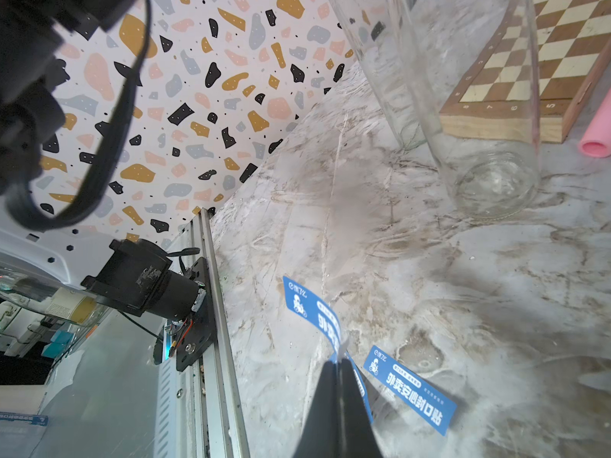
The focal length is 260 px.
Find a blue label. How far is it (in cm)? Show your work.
Pixel: (425, 399)
Edge pixels: (402, 398), (420, 377)
Span in pixels = sqrt((420 - 402)**2 + (398 - 377)**2) = 28 px
Real span ~ 2.0 cm
Depth = focal length * real span / span in pixels = 260 * 2.0 / 28 = 18.6 cm
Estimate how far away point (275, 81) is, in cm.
63.3
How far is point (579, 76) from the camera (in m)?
0.220
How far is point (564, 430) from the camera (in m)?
0.144
